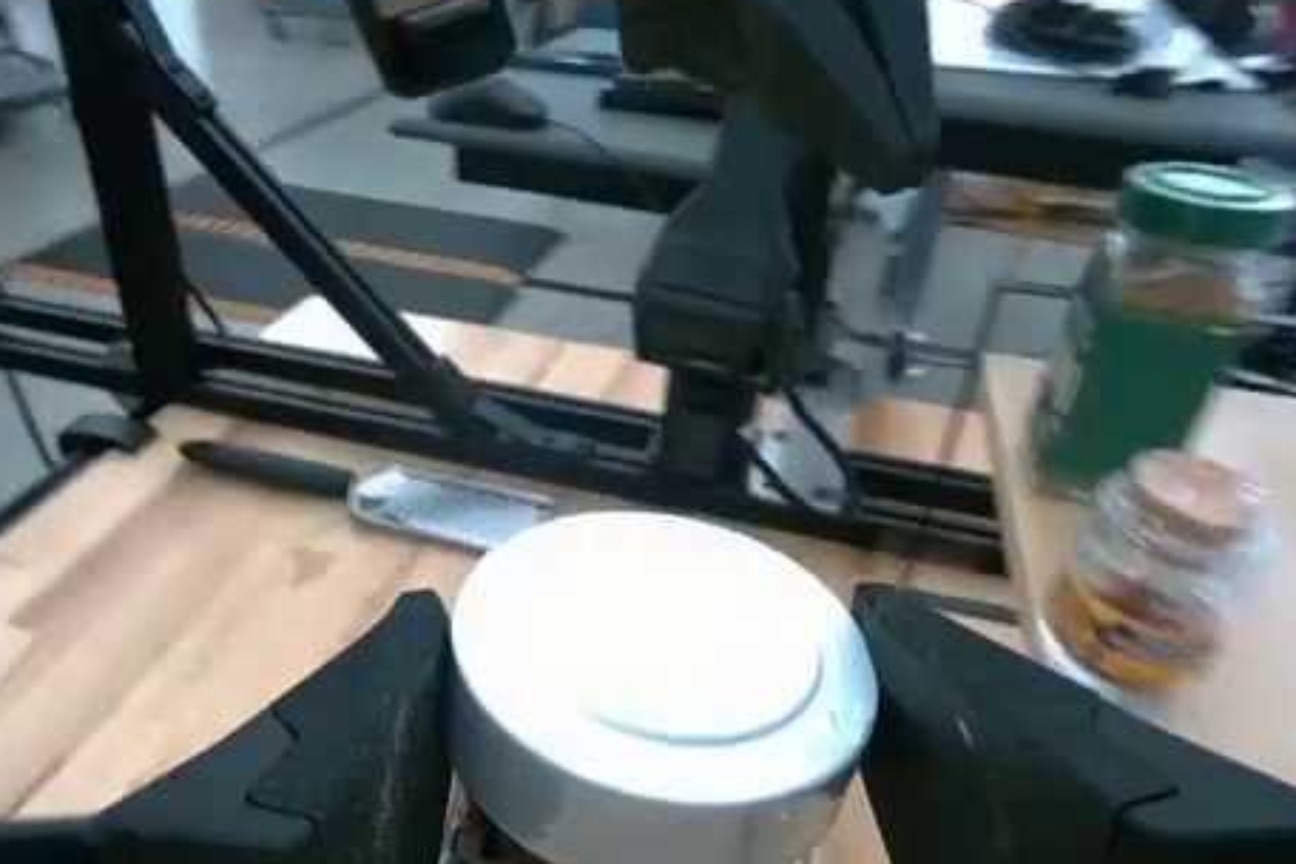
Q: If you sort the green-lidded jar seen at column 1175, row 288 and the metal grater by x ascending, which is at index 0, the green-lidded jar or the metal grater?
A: the metal grater
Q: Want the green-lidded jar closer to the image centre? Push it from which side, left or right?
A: right
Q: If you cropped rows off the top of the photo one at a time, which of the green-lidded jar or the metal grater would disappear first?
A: the green-lidded jar
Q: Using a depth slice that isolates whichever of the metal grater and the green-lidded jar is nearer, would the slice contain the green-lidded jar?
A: yes
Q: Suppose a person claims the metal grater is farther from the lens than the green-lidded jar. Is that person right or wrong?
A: right
